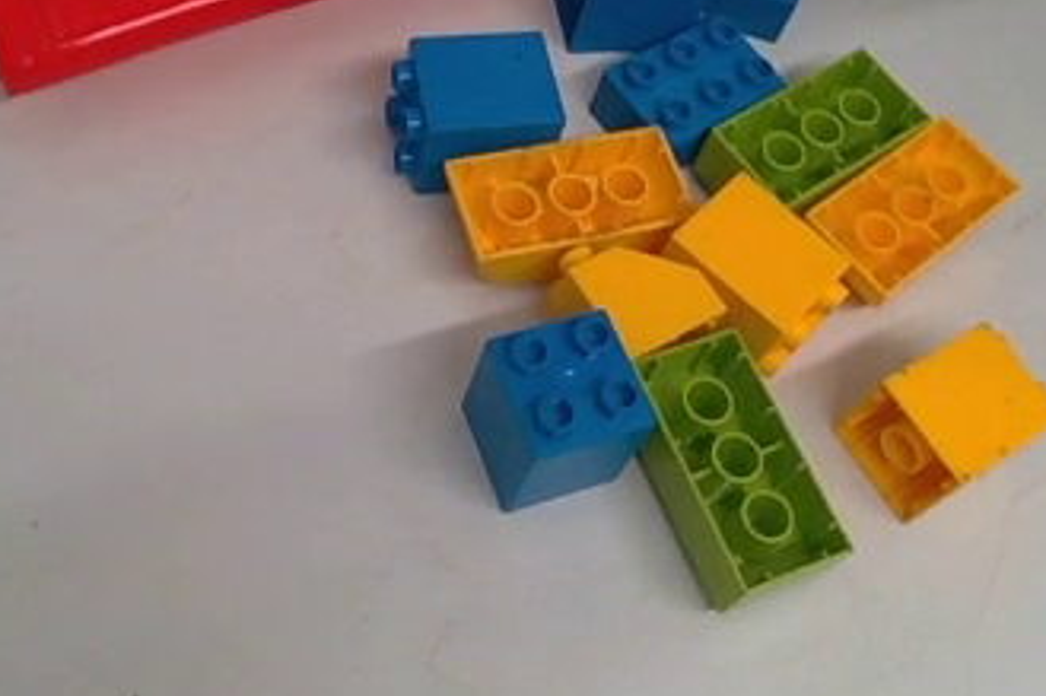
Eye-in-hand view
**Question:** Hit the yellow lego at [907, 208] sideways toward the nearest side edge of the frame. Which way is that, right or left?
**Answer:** right

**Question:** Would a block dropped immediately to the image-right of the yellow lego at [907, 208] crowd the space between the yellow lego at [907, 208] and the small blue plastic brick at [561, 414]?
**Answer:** no

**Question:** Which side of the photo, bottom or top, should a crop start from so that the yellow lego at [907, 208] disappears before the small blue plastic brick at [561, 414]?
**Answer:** top

